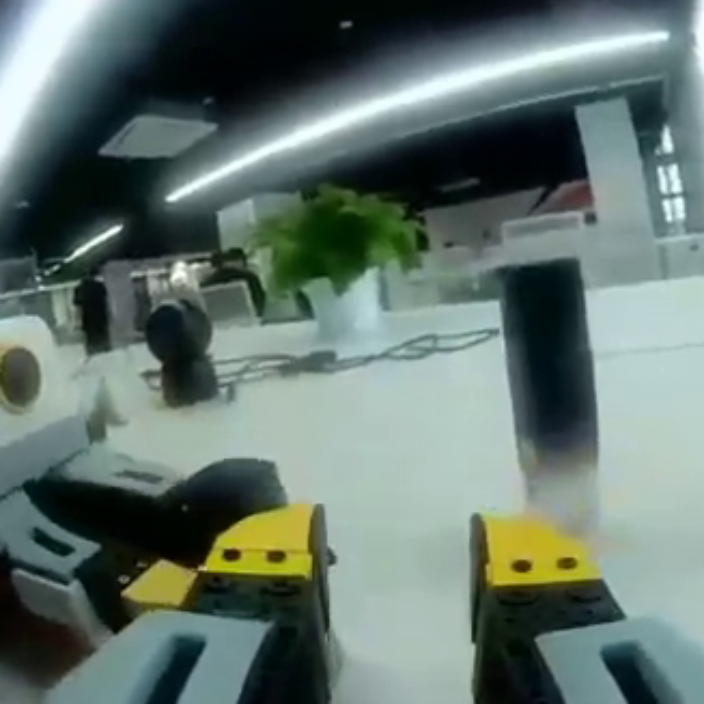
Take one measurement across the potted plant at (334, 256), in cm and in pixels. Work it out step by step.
Actual span ~ 25.8 cm
Opposite edges: (299, 291), (392, 202)
Span in the image = sqrt((392 - 299)**2 + (291 - 202)**2) = 129 px
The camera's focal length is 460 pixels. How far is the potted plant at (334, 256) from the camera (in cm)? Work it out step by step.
Distance = focal length * actual span / span in the image = 460 * 25.8 / 129 = 92.0 cm
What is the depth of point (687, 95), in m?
3.50
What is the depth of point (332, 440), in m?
0.35
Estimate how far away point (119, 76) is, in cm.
242.2
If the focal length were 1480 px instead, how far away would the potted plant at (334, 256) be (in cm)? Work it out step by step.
Distance = focal length * actual span / span in the image = 1480 * 25.8 / 129 = 296.0 cm
